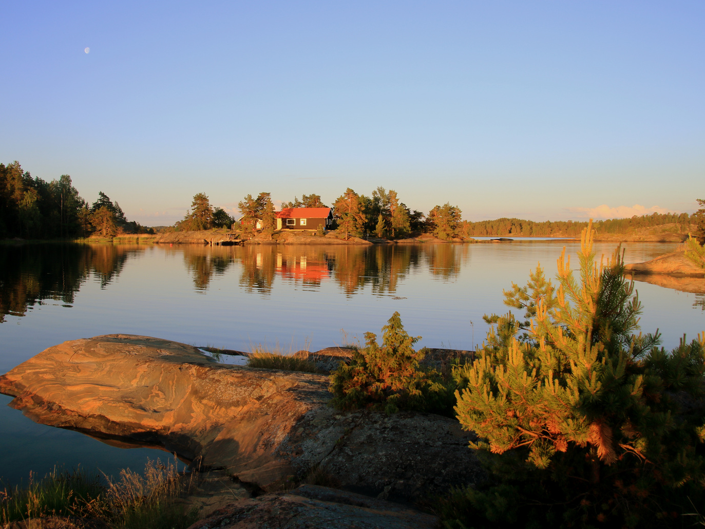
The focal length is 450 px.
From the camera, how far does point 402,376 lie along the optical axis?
6516 millimetres

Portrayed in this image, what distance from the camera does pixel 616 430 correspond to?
352 centimetres

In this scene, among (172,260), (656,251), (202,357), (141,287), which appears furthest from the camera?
(656,251)

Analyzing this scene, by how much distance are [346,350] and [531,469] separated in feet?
32.0

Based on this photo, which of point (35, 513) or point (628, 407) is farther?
point (35, 513)

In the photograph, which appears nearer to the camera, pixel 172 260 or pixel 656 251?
pixel 172 260

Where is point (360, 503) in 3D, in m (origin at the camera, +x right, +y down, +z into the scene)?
(0.08, 2.48, 4.60)

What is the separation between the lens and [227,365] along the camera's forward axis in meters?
9.64

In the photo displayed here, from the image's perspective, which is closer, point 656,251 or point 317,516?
point 317,516

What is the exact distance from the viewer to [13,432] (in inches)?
339

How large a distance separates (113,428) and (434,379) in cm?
635

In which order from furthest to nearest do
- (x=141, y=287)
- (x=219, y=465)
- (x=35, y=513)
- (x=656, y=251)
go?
(x=656, y=251), (x=141, y=287), (x=219, y=465), (x=35, y=513)

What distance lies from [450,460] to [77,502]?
475cm

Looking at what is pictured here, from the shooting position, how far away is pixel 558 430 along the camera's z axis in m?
3.49

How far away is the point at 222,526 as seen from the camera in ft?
12.2

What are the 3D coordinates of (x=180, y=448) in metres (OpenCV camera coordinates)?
(-3.06, 3.28, 7.96)

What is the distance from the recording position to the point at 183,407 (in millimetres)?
8578

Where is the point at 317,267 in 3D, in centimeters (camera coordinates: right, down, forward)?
(-366, 37, 4614)

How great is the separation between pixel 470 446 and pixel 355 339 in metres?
12.1

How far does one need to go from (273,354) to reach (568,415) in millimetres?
9139

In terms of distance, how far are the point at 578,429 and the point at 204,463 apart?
596 centimetres

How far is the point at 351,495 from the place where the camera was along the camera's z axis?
4.87m

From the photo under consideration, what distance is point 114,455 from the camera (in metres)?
7.93
